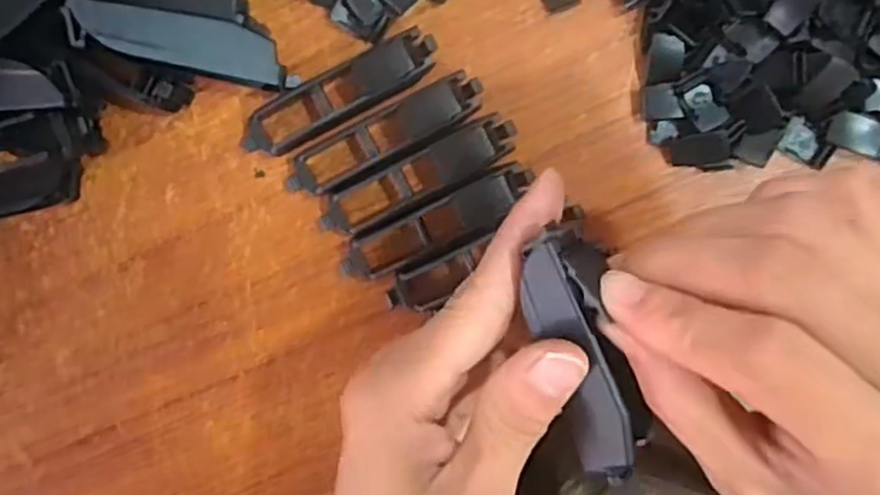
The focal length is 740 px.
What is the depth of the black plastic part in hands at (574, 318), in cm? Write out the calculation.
Edge pixels: (552, 223), (624, 478)
True size ≈ 6.9 cm
Apparent size = sqrt((624 - 552)^2 + (478 - 223)^2) = 265 px
Depth = focal length * true size / apparent size = 740 * 6.9 / 265 = 19.3 cm
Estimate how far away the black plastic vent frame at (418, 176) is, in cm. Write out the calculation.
Edge pixels: (326, 227), (513, 129)
True size ≈ 7.6 cm
Apparent size = sqrt((513 - 326)^2 + (227 - 129)^2) = 211 px
Depth = focal length * true size / apparent size = 740 * 7.6 / 211 = 26.7 cm
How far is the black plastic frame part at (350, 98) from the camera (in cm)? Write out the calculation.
Edge pixels: (241, 146), (436, 42)
True size ≈ 7.8 cm
Apparent size = sqrt((436 - 241)^2 + (146 - 42)^2) = 221 px
Depth = focal length * true size / apparent size = 740 * 7.8 / 221 = 26.1 cm
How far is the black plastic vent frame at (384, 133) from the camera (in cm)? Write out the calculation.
Edge pixels: (287, 187), (481, 85)
True size ≈ 7.8 cm
Apparent size = sqrt((481 - 287)^2 + (187 - 85)^2) = 219 px
Depth = focal length * true size / apparent size = 740 * 7.8 / 219 = 26.4 cm
